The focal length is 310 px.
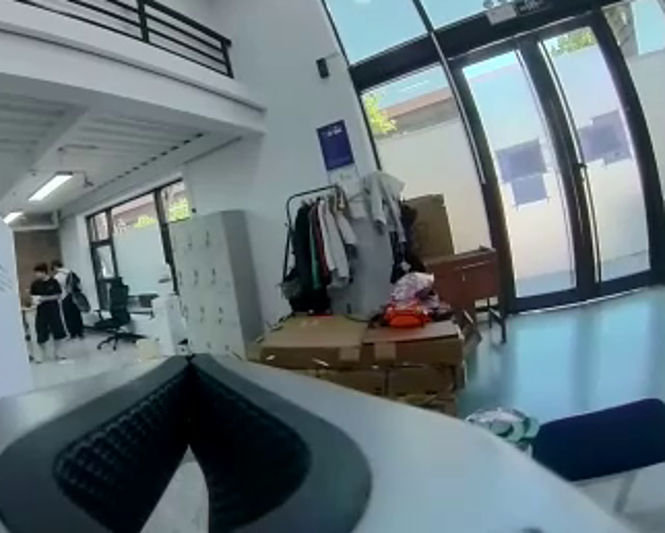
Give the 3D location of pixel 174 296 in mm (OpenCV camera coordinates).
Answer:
(-1915, 436, 3614)

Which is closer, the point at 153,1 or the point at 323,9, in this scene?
the point at 153,1

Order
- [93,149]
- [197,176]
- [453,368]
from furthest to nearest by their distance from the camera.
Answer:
[197,176] → [93,149] → [453,368]

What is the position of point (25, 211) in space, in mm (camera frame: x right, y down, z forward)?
(-4621, -681, 3223)

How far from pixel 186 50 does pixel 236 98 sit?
75.6 cm

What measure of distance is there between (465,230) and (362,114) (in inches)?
55.04

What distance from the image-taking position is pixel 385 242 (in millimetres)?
2896

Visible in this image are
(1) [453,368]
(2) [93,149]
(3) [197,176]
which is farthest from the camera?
(3) [197,176]

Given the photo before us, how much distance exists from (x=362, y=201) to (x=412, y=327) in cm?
120.0

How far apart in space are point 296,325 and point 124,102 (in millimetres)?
2049

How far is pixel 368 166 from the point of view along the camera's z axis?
9.443ft

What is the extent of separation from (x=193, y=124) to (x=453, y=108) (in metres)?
2.348

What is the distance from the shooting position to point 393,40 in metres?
2.726

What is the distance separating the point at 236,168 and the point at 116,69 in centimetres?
192.5

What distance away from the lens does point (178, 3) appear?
236.4cm

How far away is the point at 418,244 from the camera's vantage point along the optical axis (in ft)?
9.319

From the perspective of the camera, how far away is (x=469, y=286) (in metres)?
2.602

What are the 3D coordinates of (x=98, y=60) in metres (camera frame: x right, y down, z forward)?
(-1.321, -1.245, 1.253)

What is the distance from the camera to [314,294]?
2.873 m

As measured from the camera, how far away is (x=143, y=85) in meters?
1.598

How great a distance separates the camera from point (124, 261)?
14.495 ft

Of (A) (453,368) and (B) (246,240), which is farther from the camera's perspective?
(B) (246,240)

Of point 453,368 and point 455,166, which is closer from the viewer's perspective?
point 453,368
